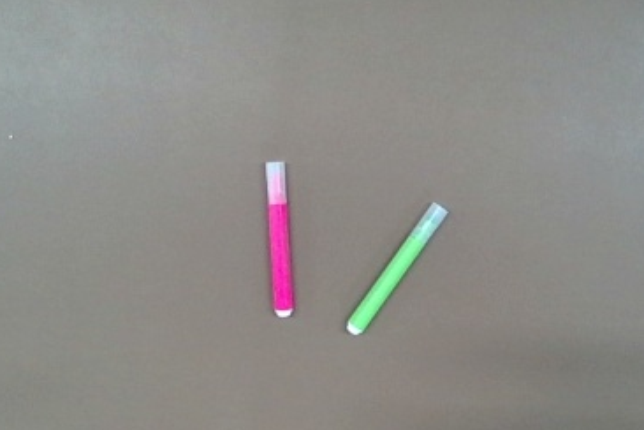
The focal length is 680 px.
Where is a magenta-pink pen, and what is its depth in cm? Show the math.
Pixel: (273, 170)
Opposite edges: (275, 162), (283, 315)
Span in the image = √((283 − 275)² + (315 − 162)²) = 153 px
Physical span ≈ 13.1 cm
Distance = focal length × physical span / span in the image = 680 × 13.1 / 153 = 58.2 cm
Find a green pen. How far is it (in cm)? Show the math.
Pixel: (410, 249)
Opposite edges: (350, 333), (440, 207)
Span in the image = √((440 − 350)² + (333 − 207)²) = 155 px
Physical span ≈ 13.3 cm
Distance = focal length × physical span / span in the image = 680 × 13.3 / 155 = 58.3 cm
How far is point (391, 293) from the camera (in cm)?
59.8
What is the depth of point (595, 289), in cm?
59.8
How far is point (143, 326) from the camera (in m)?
0.604
